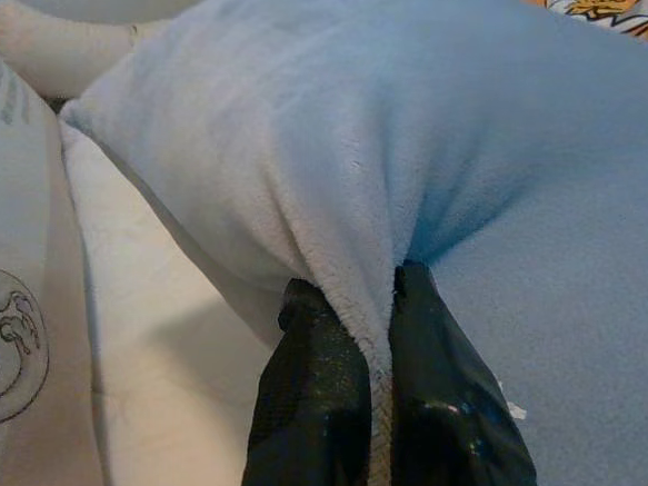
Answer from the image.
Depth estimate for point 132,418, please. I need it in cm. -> 32.0 cm.
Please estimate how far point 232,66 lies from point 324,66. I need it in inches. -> 1.6 in.
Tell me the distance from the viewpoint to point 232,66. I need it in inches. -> 5.6 in.
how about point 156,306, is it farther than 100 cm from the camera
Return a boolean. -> False
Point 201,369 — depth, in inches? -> 13.8 in.
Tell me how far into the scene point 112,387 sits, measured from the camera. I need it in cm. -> 34.4 cm.
